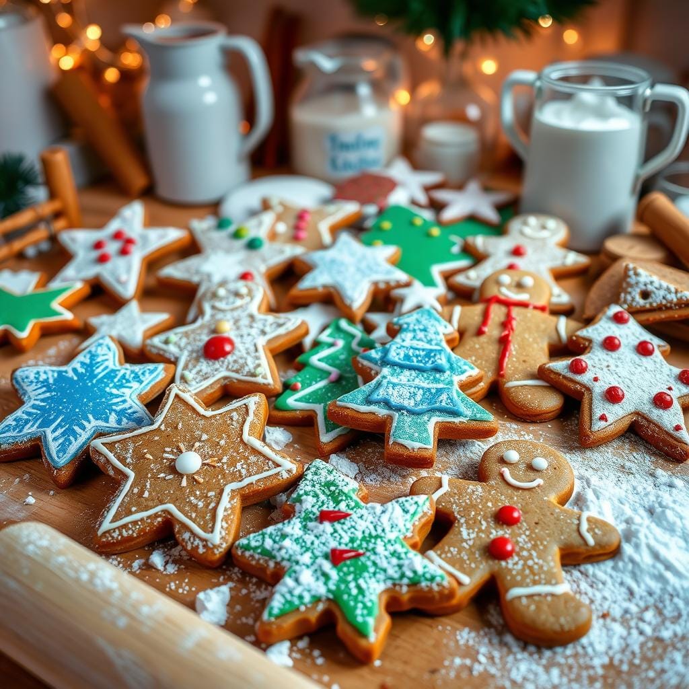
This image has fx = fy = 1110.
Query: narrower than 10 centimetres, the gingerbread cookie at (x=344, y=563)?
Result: Yes.
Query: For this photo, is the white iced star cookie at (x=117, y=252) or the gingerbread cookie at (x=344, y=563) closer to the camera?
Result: Looks like the gingerbread cookie.
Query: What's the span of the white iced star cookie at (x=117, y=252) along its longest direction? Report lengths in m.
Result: Best guess, 0.089 metres.
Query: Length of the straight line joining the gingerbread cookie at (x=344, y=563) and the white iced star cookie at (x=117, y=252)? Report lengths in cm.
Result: Roughly 28.3 centimetres in a straight line.
